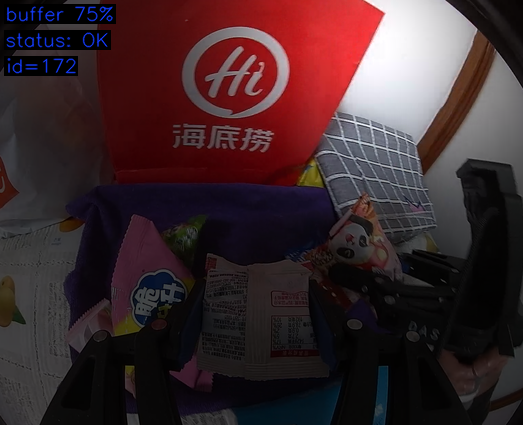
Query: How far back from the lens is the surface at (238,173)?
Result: 9.0 inches
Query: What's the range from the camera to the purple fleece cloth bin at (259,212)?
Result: 9.8 inches
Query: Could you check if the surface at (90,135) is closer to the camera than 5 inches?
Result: no
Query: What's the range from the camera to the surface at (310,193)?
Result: 10.3 inches
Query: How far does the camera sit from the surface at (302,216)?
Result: 10.3 inches
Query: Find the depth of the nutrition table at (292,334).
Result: 3.3 inches
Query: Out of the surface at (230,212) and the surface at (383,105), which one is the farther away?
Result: the surface at (383,105)
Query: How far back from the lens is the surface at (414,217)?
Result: 12.1 inches
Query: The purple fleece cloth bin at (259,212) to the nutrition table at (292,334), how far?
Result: 6.9 inches
